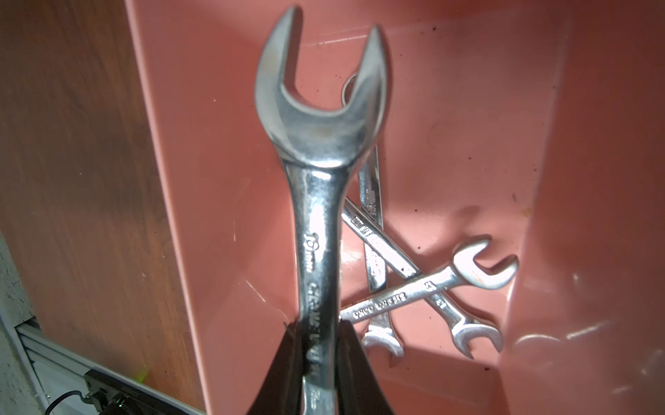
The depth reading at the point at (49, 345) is 34.7 cm.
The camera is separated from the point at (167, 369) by 26.5 cm.
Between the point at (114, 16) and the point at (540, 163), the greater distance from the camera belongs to the point at (114, 16).
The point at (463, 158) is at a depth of 12.5 cm.
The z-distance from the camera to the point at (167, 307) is 23.8 cm.
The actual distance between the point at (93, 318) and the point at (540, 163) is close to 45.5 cm.
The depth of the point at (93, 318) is 28.8 cm.
